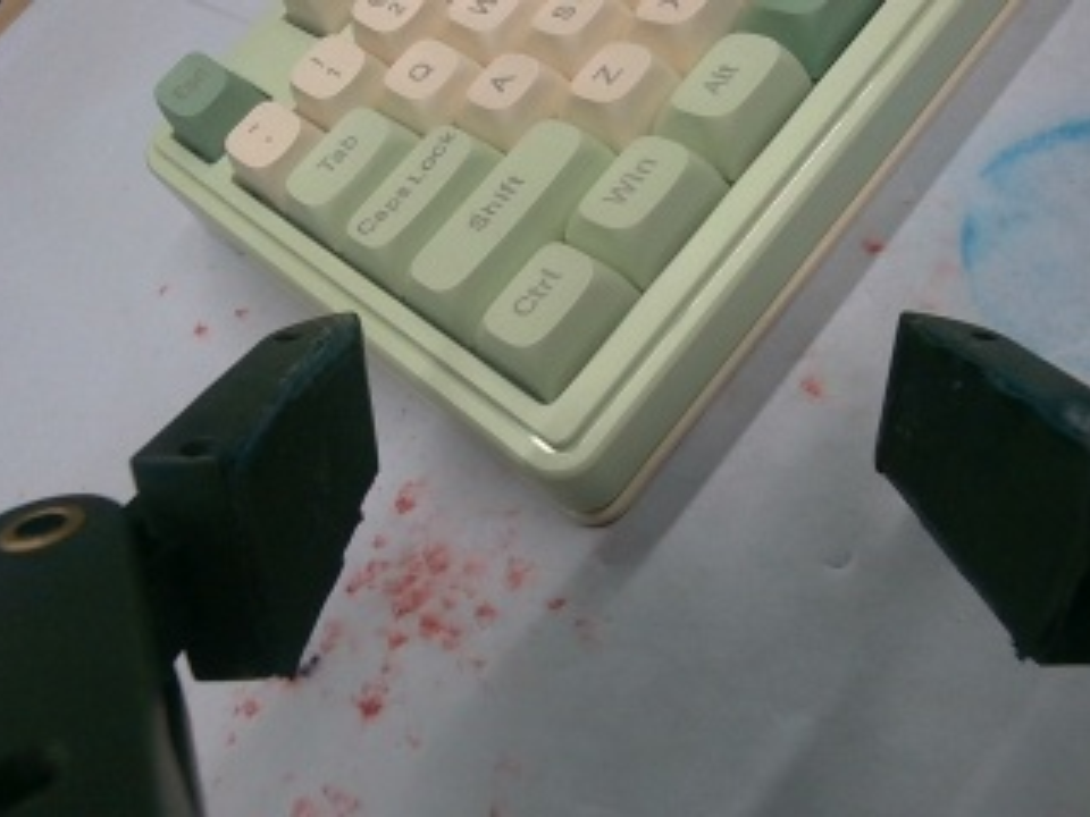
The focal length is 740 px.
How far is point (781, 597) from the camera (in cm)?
11.1
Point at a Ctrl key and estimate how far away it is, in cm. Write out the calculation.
Position in the image: (567, 297)
Opposite edges: (508, 372), (595, 263)
Size in the image = sqrt((595 - 508)^2 + (372 - 263)^2) = 139 px
Real size ≈ 2.1 cm
Depth = focal length * real size / size in the image = 740 * 2.1 / 139 = 11.2 cm
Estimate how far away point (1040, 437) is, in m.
0.075
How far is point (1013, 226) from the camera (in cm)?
12.3
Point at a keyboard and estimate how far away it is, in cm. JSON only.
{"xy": [550, 178], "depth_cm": 12.0}
